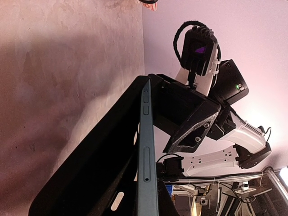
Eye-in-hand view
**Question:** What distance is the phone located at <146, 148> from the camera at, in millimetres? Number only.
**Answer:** 72

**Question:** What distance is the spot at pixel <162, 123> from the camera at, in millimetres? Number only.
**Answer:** 210

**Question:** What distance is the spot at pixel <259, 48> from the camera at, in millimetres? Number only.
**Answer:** 553

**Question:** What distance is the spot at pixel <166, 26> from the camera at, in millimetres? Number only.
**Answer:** 576

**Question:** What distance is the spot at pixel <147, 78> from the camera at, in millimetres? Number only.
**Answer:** 137

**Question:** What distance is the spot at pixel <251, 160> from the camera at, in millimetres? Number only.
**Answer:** 376

